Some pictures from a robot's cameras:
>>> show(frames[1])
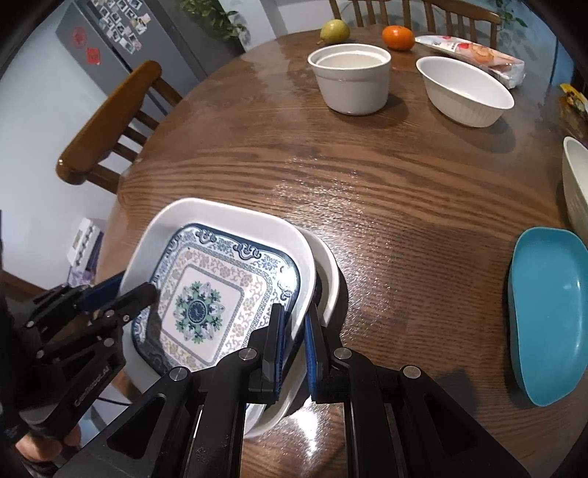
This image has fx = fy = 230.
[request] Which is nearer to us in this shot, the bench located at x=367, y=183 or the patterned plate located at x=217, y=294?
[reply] The patterned plate
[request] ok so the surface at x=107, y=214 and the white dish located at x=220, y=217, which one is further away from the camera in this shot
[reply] The surface at x=107, y=214
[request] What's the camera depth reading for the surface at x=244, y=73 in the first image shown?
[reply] 13.2 inches
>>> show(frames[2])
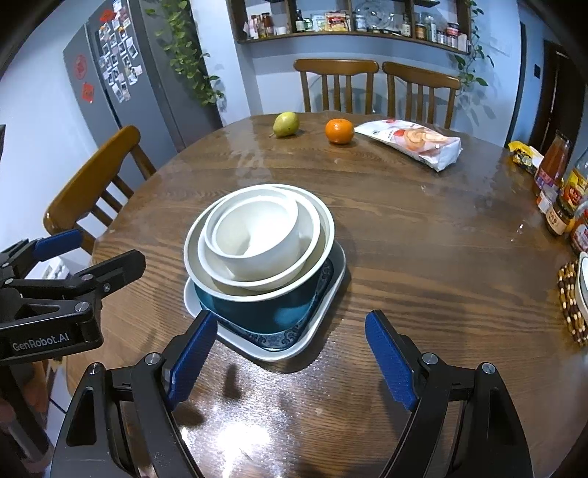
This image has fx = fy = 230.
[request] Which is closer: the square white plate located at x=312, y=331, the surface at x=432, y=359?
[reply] The surface at x=432, y=359
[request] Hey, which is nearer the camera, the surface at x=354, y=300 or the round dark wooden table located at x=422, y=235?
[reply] The surface at x=354, y=300
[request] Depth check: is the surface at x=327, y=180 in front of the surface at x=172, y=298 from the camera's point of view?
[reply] No
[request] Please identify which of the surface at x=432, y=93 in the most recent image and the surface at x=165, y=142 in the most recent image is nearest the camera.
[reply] The surface at x=432, y=93 in the most recent image
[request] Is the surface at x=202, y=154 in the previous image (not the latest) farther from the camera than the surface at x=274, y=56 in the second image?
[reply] No
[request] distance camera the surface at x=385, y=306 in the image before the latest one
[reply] 5.2 inches
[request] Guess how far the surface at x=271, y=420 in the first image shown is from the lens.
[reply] 3.9 inches
